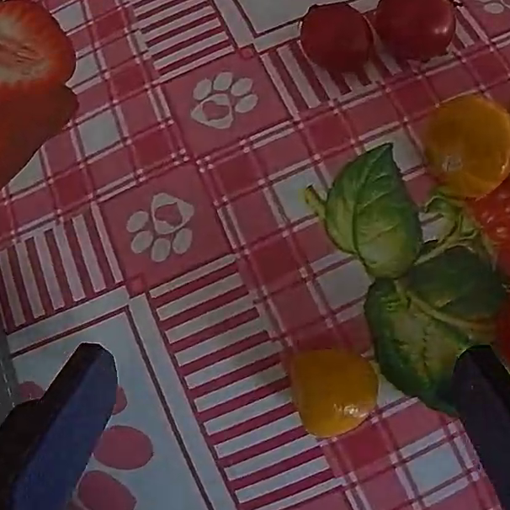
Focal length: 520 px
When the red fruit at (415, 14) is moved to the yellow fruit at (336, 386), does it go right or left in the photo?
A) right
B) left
B)
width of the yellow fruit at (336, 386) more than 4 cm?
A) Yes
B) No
B)
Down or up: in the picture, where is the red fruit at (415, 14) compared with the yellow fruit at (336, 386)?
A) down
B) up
B)
